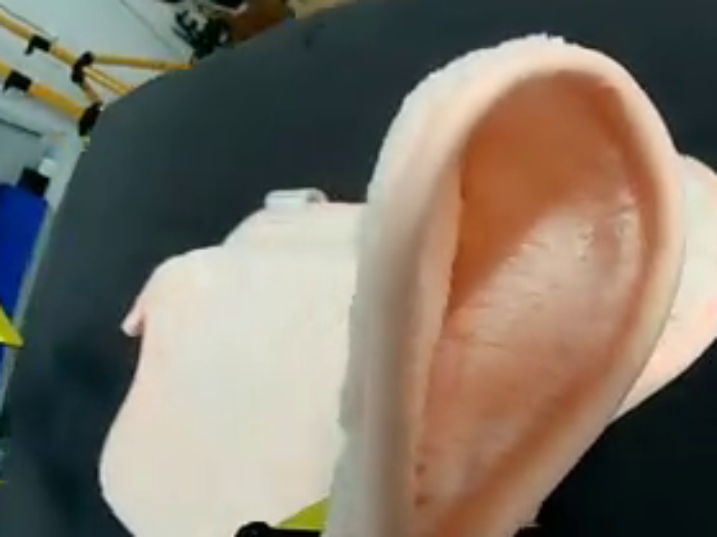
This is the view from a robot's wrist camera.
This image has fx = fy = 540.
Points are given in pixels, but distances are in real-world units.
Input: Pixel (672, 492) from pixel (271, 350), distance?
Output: 16.4cm.
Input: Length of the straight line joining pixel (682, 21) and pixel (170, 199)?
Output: 36.2cm.
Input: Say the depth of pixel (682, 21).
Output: 18.7cm.
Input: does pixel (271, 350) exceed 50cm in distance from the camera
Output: No.
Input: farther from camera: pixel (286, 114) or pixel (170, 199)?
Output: Pixel (170, 199).
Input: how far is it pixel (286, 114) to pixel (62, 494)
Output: 36.0cm.
